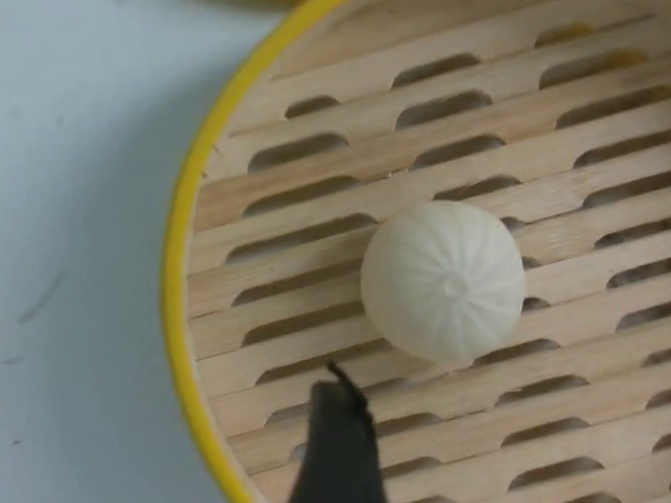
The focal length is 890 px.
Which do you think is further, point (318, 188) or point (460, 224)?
point (318, 188)

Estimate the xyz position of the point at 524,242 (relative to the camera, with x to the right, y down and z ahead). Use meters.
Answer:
(0.063, -0.003, 0.309)

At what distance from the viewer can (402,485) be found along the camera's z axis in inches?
12.08

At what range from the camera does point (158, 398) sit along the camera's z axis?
1.075ft

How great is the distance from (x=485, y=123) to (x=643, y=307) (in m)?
0.08

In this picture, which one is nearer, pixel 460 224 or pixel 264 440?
pixel 460 224

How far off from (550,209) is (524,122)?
0.03 meters

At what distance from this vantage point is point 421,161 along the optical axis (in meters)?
0.31

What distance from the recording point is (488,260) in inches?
10.73

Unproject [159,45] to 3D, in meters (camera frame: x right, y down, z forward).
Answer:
(-0.065, -0.077, 0.327)

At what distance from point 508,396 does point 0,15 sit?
23.0 cm

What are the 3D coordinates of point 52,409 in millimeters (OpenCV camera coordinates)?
(-105, 59, 325)

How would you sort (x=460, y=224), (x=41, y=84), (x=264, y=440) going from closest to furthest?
(x=460, y=224)
(x=264, y=440)
(x=41, y=84)

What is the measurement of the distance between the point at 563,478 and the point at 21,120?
9.05 inches

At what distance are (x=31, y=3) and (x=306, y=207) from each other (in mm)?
132

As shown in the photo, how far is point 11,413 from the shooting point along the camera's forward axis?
0.32 m

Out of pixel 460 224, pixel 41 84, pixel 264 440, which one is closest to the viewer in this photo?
pixel 460 224

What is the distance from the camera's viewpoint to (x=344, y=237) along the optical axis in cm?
30.6

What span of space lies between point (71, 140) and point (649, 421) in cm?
22.4

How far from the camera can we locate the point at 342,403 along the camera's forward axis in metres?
0.11

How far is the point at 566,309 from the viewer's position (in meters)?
0.31

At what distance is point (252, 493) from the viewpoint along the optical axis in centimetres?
27.4
